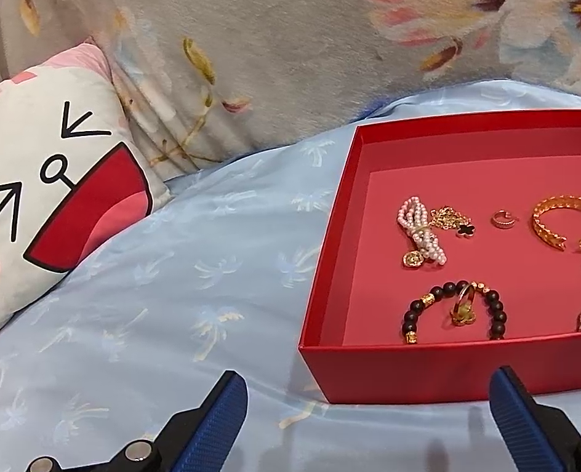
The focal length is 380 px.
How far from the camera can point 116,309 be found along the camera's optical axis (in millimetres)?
311

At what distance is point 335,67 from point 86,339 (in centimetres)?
38.4

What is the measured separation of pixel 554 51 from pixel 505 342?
0.38 m

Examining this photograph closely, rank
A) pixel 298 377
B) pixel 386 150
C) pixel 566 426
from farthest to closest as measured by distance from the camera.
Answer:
pixel 386 150
pixel 298 377
pixel 566 426

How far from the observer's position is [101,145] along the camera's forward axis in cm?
43.0

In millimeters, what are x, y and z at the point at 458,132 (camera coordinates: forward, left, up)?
(302, -145, 96)

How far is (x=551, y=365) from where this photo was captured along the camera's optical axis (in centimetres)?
11.9

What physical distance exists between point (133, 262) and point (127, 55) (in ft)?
1.07

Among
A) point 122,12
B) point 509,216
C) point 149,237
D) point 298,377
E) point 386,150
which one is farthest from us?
point 122,12

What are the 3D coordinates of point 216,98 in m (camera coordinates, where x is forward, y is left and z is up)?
(0.473, 0.103, 0.182)

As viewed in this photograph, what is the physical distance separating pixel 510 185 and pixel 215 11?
1.248 feet

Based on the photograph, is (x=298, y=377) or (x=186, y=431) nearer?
(x=186, y=431)

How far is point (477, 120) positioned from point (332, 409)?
26.5 cm

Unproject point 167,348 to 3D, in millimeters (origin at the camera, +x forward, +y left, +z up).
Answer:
(248, 89, -75)

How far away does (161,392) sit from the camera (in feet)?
0.69

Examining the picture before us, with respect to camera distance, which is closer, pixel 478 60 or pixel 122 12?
pixel 478 60

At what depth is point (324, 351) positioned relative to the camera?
0.14 metres

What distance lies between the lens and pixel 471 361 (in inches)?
5.05

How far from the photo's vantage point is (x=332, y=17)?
37.2 cm

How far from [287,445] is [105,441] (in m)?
0.12

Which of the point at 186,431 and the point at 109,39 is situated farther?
the point at 109,39

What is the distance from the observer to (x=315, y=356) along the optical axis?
0.488ft

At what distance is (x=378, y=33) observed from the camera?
0.37m
